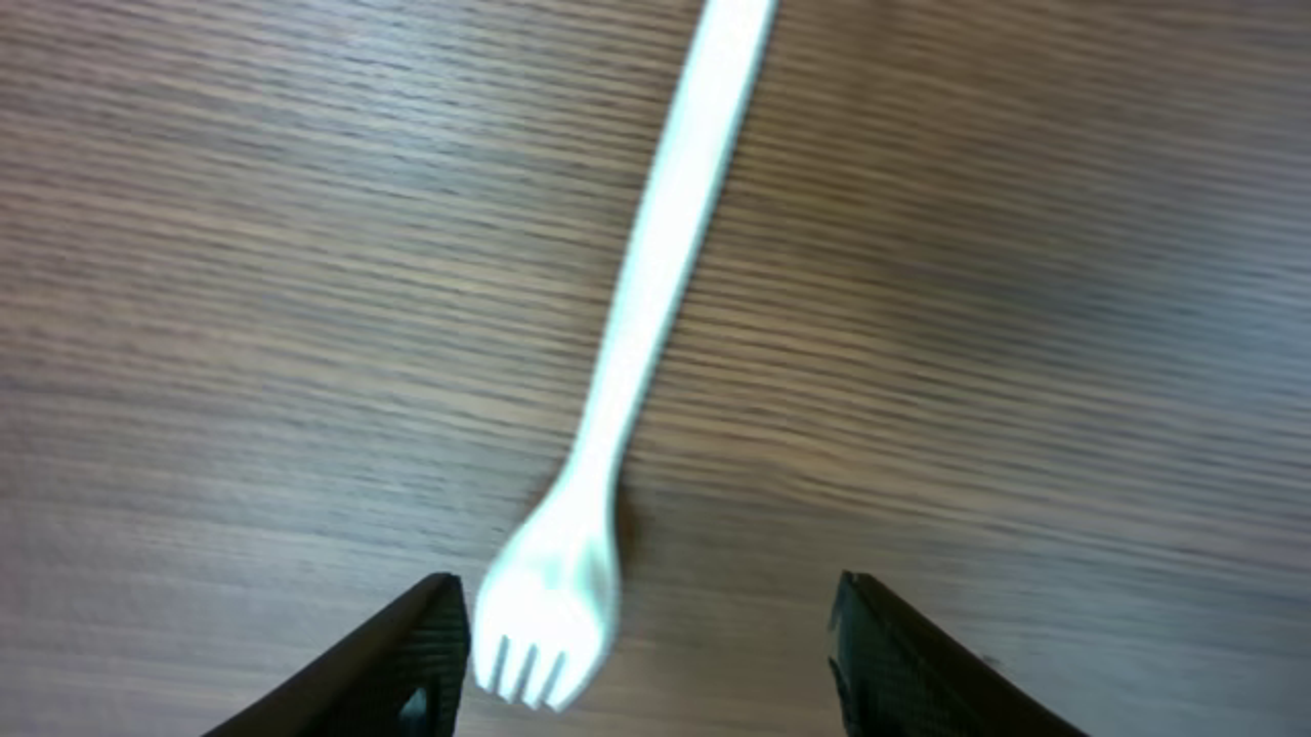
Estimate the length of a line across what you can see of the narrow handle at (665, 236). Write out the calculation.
Physical span ≈ 1.2 cm
Edges: (634, 226), (697, 246)
Span in pixels = sqrt((697 - 634)^2 + (246 - 226)^2) = 66 px
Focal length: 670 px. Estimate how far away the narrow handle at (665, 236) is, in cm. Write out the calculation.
Distance = focal length * physical span / span in pixels = 670 * 1.2 / 66 = 12.2 cm
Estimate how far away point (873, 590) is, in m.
0.085
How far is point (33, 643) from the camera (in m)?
0.162
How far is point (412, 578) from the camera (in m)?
0.153
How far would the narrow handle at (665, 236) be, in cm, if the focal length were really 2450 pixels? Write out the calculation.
Distance = focal length * physical span / span in pixels = 2450 * 1.2 / 66 = 44.5 cm
